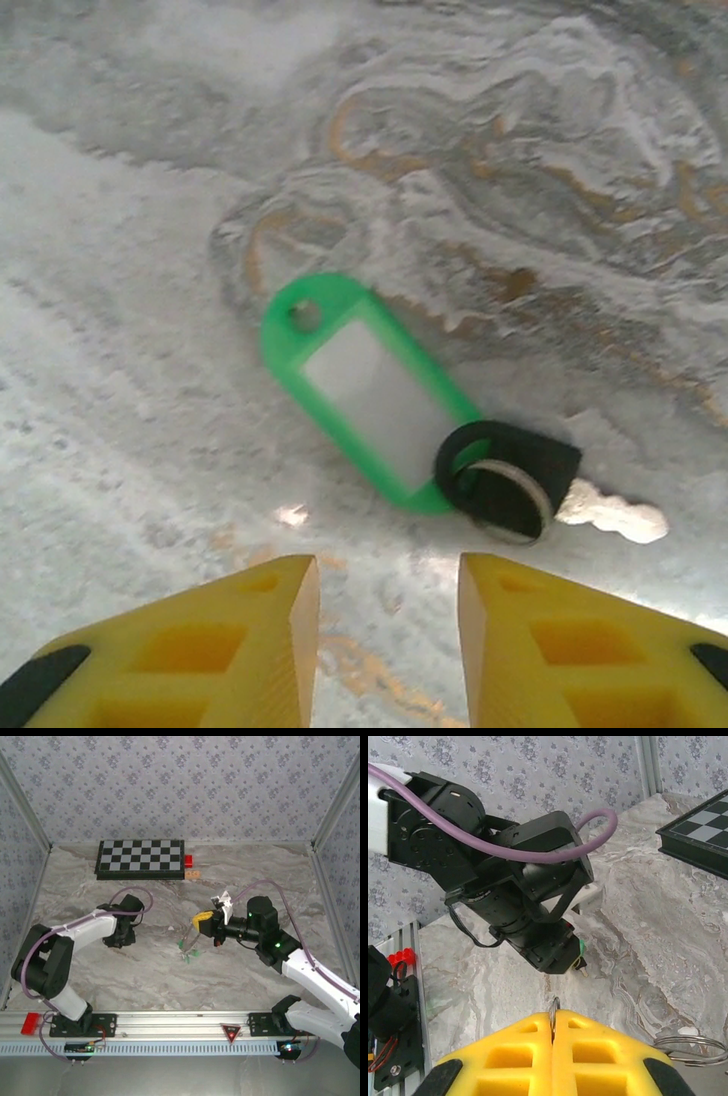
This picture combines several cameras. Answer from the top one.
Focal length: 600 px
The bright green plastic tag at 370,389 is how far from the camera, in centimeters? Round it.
Roughly 10 centimeters.
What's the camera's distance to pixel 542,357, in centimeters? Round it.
Depth: 10 centimeters.
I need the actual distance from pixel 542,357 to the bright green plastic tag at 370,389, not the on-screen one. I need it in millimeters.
They're about 29 millimeters apart.
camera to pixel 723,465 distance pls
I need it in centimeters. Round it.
Estimated at 10 centimeters.
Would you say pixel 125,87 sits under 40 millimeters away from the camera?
No.
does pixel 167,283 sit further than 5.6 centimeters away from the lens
Yes.
